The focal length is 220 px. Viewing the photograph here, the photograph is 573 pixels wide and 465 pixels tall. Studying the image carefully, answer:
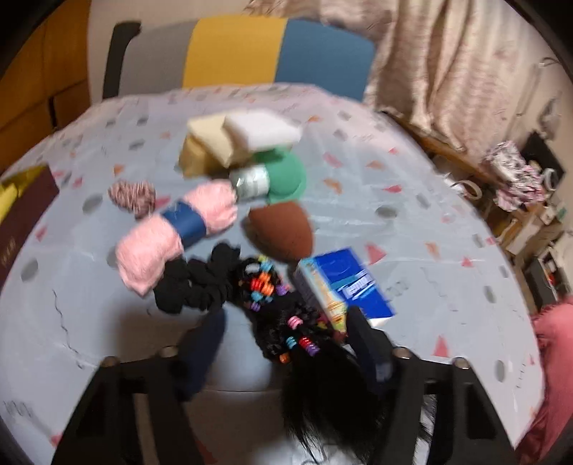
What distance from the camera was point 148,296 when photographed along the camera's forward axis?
15.4 cm

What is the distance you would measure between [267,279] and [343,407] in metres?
0.092

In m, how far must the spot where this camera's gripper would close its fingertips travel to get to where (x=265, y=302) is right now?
0.018

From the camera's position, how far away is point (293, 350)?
0.420 feet

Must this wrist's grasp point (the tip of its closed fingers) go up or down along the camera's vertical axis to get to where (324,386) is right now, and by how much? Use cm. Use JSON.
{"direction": "down", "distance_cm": 3.7}

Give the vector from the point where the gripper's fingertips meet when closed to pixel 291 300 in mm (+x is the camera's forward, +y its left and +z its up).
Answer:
(14, -3, 3)

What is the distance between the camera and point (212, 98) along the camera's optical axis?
53.9cm

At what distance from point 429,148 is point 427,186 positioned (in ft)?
1.471

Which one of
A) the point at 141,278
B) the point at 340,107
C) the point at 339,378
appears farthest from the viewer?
the point at 340,107

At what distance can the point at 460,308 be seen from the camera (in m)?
0.201

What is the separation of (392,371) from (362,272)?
0.378ft

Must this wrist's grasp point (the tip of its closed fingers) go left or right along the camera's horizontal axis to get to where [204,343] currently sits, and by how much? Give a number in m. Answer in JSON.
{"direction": "left", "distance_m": 0.036}

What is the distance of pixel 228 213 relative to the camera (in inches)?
7.78

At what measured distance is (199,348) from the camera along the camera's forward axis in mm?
80

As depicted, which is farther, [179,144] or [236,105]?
[236,105]

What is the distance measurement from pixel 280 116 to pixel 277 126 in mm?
266

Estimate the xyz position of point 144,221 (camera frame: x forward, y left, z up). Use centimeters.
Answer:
(16.1, 12.0, 2.5)

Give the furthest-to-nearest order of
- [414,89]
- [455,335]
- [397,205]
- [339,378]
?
[414,89]
[397,205]
[455,335]
[339,378]

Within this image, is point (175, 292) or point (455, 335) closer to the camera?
point (175, 292)

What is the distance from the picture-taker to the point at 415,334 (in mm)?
172

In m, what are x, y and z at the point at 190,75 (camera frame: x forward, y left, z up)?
(0.637, 0.392, 0.727)

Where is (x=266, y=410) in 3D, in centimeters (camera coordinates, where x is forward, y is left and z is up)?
(11.8, 1.2, -10.8)

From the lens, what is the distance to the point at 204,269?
0.523 feet

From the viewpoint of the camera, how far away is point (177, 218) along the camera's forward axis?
0.166 metres

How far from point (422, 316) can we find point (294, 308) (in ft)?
0.471

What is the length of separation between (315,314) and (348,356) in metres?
0.038

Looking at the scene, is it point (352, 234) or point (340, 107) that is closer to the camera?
point (352, 234)
